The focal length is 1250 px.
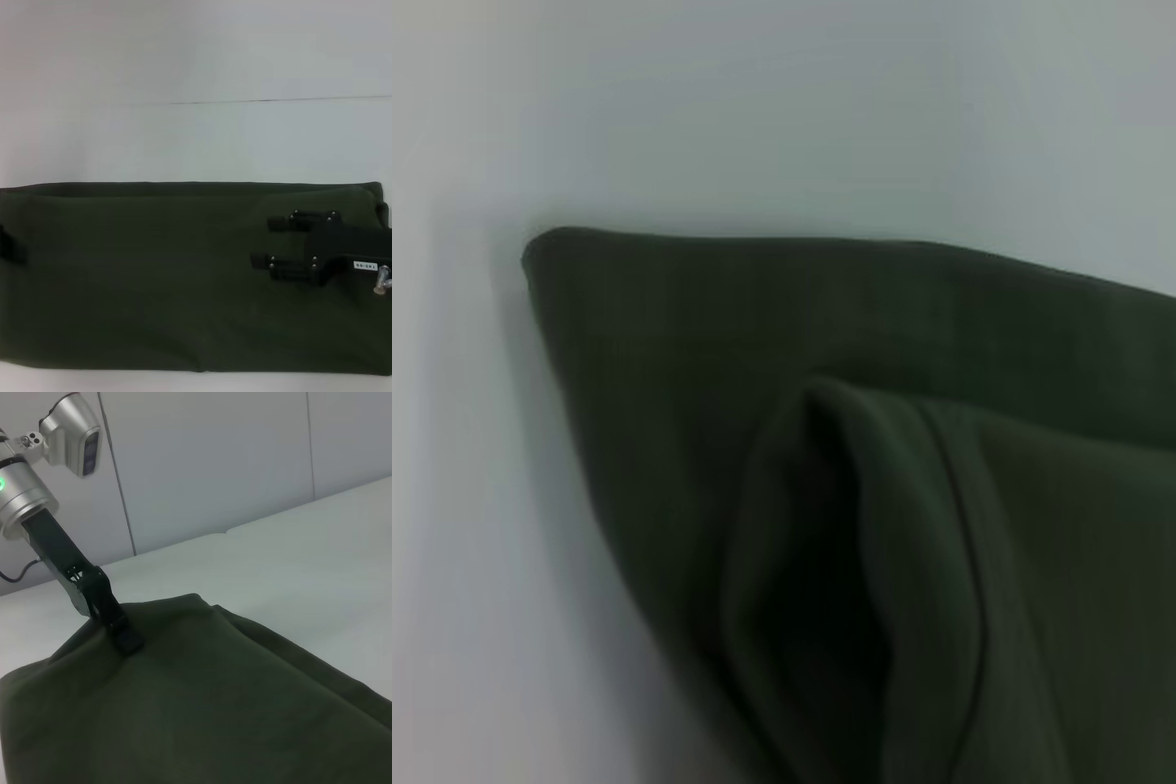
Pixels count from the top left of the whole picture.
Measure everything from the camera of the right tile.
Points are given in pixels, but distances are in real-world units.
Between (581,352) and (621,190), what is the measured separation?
1.30 inches

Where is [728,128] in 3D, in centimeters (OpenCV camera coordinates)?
(-1.0, -5.0, 23.6)

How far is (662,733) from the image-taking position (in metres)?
0.195

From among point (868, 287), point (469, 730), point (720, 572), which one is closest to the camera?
point (469, 730)

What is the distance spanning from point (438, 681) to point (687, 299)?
7.8 cm

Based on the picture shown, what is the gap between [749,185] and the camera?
23.5 centimetres

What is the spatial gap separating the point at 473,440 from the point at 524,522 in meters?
0.015

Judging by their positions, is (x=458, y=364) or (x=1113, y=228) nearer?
(x=458, y=364)

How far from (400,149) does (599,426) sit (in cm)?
5.4

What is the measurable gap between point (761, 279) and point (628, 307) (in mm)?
29

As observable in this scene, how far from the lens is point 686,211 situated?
0.738 feet

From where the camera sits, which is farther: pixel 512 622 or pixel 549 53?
pixel 549 53

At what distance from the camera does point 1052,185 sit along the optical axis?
287 millimetres

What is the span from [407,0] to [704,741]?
5.10 inches

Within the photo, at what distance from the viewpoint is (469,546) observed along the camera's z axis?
0.184 metres

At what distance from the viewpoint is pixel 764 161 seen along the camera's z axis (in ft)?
0.784

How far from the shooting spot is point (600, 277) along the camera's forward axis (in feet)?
0.686

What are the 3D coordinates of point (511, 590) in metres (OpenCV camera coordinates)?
(-0.041, 0.030, 0.186)

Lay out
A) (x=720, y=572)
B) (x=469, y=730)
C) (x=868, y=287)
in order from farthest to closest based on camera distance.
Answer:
(x=868, y=287) → (x=720, y=572) → (x=469, y=730)

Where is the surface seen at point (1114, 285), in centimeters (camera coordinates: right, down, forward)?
(7.3, -2.4, 28.3)

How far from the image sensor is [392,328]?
0.187m

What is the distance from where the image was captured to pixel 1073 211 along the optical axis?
0.289 meters
